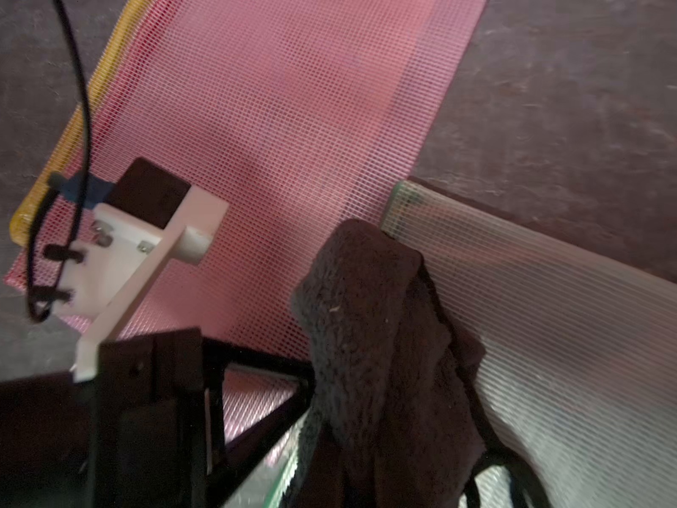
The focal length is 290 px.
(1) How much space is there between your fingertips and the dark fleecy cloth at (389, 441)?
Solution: ~23 millimeters
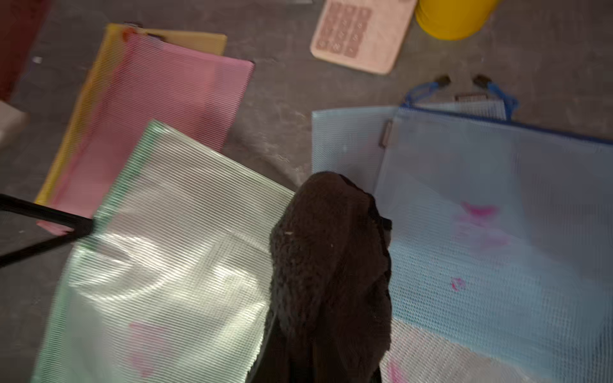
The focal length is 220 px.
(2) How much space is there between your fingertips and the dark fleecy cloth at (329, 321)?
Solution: ~18 millimeters
